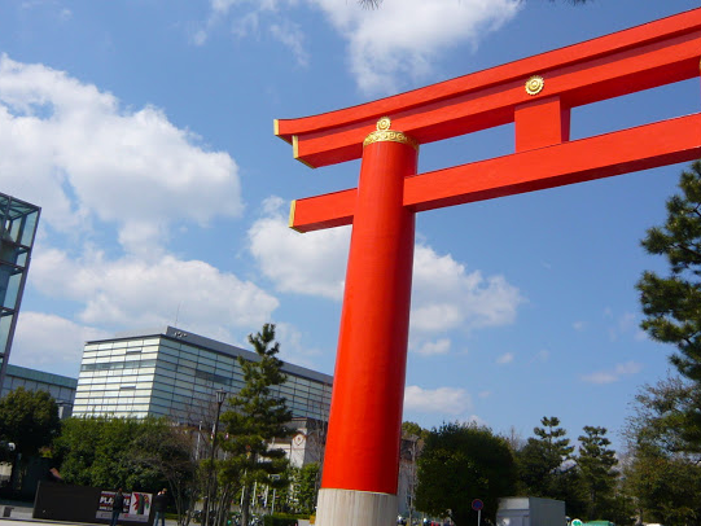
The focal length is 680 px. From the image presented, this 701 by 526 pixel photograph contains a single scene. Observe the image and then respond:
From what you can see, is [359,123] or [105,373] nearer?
[359,123]

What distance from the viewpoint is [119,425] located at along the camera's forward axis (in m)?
35.9

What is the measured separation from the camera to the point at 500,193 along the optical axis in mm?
12594

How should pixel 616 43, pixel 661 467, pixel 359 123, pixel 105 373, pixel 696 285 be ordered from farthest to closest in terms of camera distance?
pixel 105 373, pixel 661 467, pixel 359 123, pixel 616 43, pixel 696 285

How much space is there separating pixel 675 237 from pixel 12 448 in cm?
3736

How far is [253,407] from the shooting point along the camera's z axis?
68.9 feet

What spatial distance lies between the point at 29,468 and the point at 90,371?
26.1m

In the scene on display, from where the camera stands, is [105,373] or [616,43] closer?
[616,43]

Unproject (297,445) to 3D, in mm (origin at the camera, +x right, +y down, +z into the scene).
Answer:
(-3359, 11545, 43265)

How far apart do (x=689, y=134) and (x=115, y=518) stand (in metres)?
14.2

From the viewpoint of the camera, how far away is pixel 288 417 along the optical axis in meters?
21.2

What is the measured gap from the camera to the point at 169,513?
33.4m

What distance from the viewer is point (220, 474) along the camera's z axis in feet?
65.8

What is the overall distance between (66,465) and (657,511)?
3038cm

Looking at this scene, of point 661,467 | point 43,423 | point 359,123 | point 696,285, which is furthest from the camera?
point 43,423

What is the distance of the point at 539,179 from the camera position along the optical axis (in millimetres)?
11873

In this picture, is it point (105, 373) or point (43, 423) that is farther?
point (105, 373)

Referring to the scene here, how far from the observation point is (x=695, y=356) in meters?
8.42

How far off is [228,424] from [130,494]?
3.54 metres

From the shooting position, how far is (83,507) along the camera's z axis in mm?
19296

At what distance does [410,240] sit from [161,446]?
2330cm

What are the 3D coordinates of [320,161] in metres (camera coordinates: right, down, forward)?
(-0.67, -2.30, 15.42)

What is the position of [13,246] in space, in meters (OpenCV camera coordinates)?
(-14.35, -0.69, 29.33)
